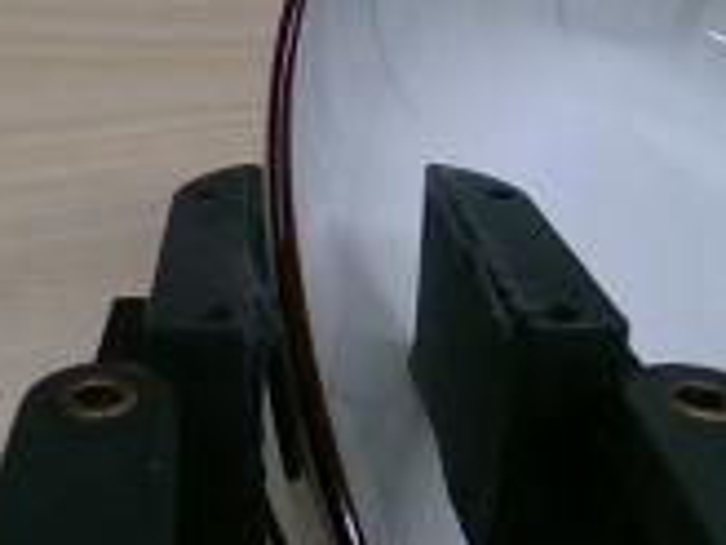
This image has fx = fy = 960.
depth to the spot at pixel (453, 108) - 6.9 in
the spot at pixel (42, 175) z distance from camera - 8.0 in
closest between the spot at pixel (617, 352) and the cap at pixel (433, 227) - not in view
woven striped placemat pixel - no woven striped placemat in this image
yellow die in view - no
